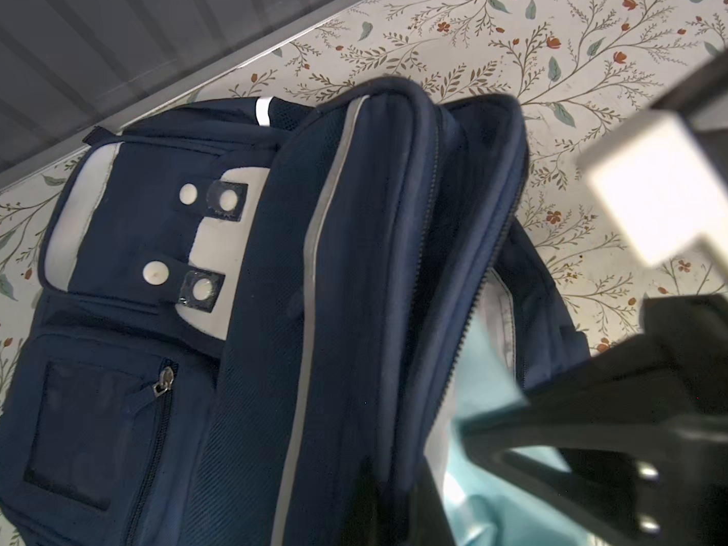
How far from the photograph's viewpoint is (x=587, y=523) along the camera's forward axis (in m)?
0.12

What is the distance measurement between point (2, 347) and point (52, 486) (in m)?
0.19

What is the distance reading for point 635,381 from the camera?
10.7cm

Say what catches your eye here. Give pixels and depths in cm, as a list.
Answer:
- light-blue pouch (499, 515): 13.8 cm

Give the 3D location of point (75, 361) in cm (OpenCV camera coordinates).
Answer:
(-20.8, 6.0, 26.5)

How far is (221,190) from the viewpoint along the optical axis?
279 mm

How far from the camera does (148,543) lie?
0.762 ft

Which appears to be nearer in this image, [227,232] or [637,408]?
[637,408]

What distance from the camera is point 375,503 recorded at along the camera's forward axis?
76mm

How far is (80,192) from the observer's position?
295 mm

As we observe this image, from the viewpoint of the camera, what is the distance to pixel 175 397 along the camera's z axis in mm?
249

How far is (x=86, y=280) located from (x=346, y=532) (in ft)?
0.98

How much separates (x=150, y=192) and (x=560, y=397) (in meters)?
0.31

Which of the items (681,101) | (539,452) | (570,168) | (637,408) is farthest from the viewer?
(570,168)

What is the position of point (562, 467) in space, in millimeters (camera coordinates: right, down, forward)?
(80, 73, 131)

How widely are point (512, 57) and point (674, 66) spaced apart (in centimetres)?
17.8

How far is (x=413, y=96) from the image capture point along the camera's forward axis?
0.365ft

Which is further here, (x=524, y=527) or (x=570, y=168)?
(x=570, y=168)
